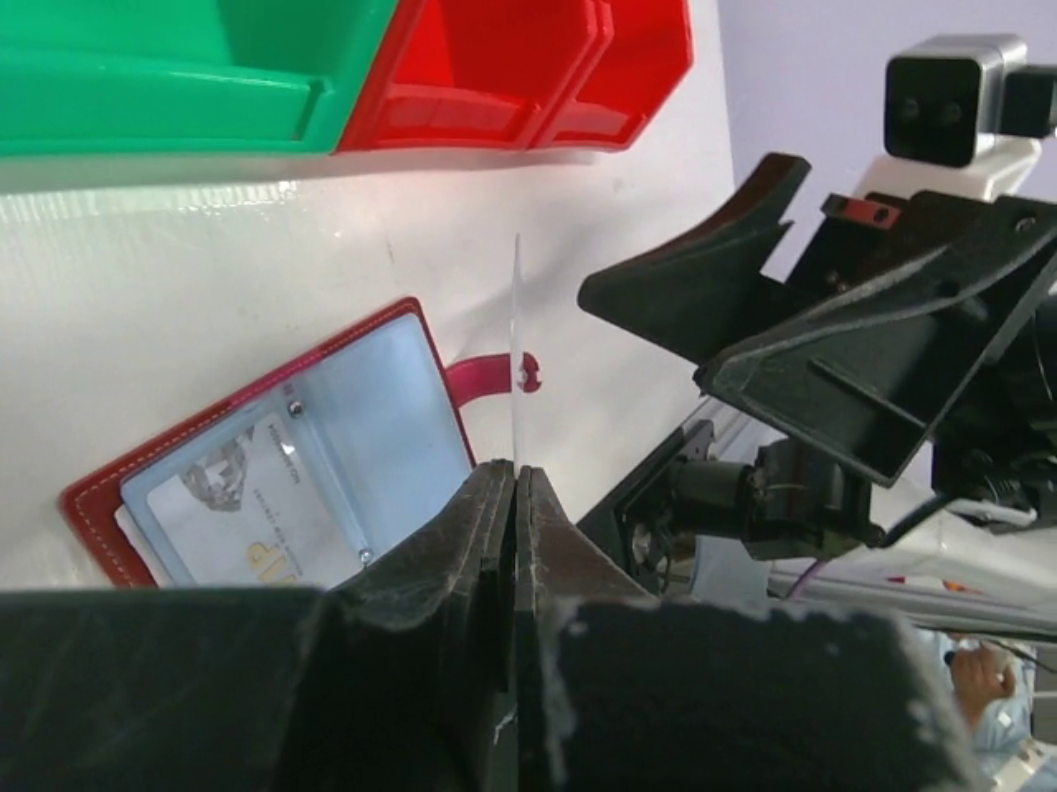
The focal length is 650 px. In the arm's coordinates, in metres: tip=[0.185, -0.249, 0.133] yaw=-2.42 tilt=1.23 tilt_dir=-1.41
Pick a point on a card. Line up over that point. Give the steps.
Card: at (243, 518)
Going straight down, the gripper lands at: (228, 453)
Offset right in the image ≈ 0.006 m
Offset up in the image ≈ -0.022 m
Image right, in the arm's axes = (cos(yaw), sin(yaw)) = (cos(-2.42), sin(-2.42)) = (-0.751, -0.661)
Image up, in the arm's axes = (-sin(yaw), cos(yaw)) = (0.661, -0.751)
Move = offset right × image right + offset up × image up = 0.006 × (-0.751, -0.661) + (-0.022) × (0.661, -0.751) = (-0.019, 0.013) m
Target = tip + move = (0.185, -0.249) + (-0.019, 0.013) = (0.166, -0.236) m
Distance to move = √((-0.019)² + 0.013²) = 0.023 m
Lined up before moving (within 0.02 m)? 0.023 ≥ 0.02, so no
